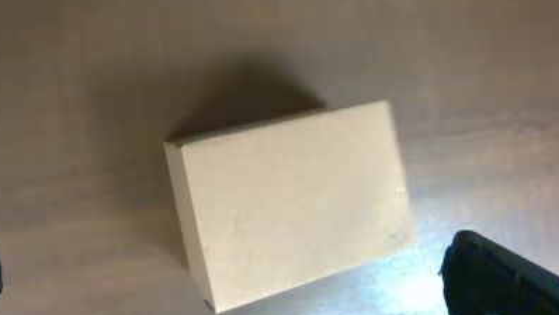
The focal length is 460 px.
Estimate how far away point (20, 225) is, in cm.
41.6
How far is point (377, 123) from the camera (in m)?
0.411
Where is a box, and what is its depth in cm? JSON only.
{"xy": [290, 189], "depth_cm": 38.3}
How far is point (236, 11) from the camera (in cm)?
49.4
